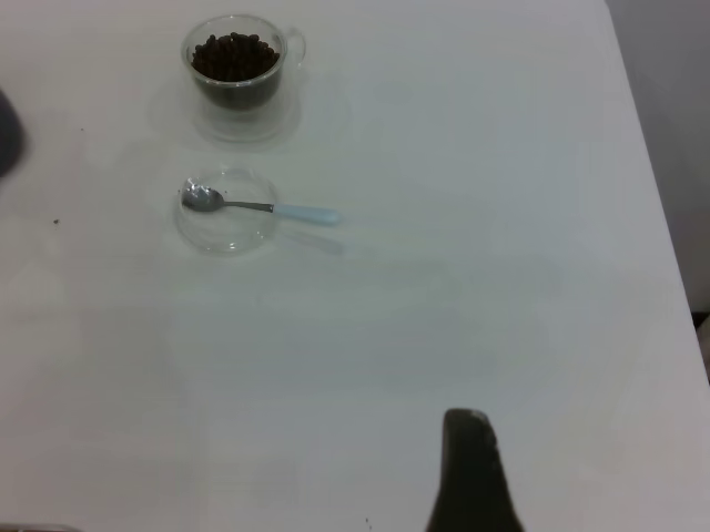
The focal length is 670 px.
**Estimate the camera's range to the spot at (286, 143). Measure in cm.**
Approximately 60.5cm

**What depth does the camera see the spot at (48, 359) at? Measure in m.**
Approximately 0.491m

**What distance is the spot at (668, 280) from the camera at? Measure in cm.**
Approximately 53.9cm

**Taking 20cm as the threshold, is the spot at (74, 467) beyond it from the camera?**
Yes

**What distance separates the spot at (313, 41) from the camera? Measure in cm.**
Approximately 67.6cm

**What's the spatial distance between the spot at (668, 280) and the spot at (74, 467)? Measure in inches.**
Approximately 18.1in

